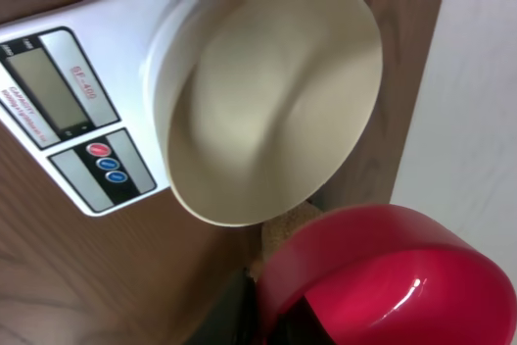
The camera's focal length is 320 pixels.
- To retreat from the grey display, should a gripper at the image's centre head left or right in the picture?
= right
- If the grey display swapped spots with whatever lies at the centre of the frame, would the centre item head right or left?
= left
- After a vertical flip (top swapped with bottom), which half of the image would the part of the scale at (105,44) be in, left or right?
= left
